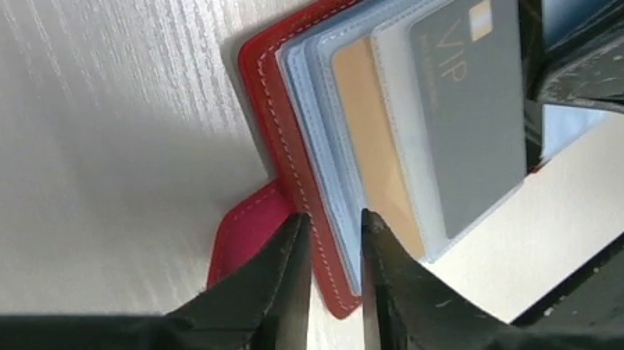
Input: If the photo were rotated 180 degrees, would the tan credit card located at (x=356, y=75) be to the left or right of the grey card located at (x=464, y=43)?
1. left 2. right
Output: 2. right
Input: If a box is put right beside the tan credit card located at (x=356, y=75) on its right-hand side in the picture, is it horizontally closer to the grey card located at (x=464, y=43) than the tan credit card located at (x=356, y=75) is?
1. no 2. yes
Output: 2. yes
